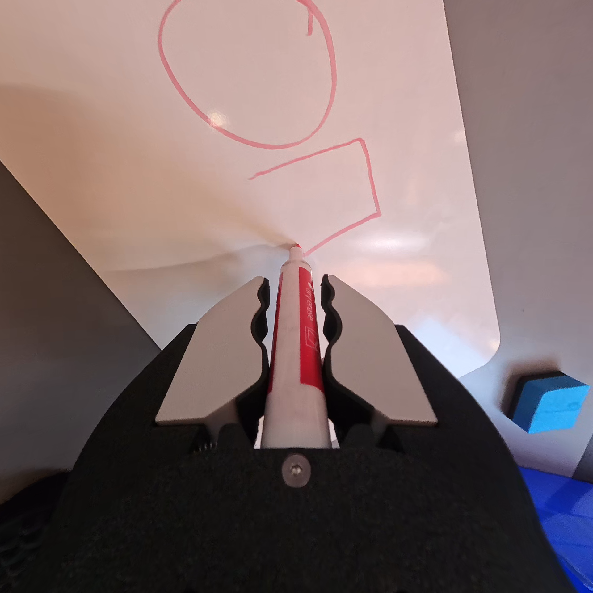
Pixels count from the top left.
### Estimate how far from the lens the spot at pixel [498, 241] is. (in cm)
17.8 centimeters

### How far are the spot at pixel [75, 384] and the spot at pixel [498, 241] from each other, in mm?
307 millimeters

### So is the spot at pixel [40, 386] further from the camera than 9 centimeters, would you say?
yep

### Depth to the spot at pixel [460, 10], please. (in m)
0.130 meters

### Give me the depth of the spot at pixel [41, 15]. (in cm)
10.7 centimeters

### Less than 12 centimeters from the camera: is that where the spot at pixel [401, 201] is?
nope

